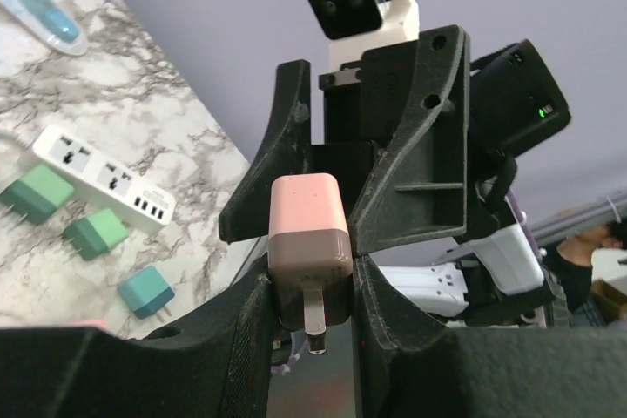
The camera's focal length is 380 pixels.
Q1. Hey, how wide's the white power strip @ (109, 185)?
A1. 5.8 centimeters

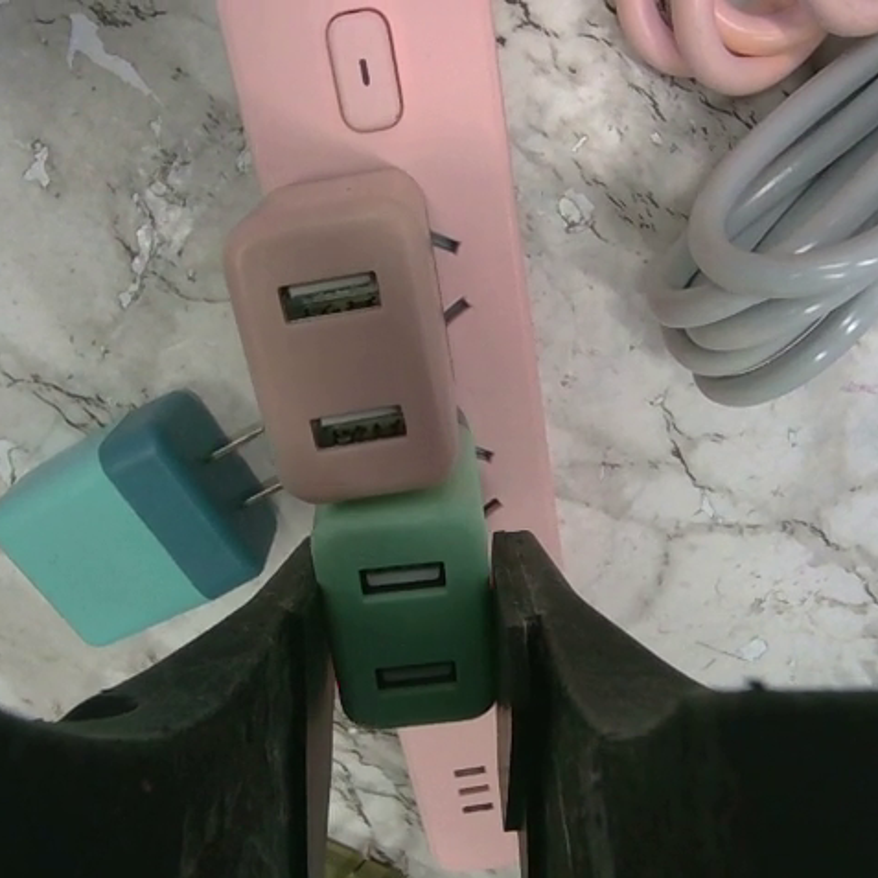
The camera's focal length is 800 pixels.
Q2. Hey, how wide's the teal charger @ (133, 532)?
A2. 5.0 centimeters

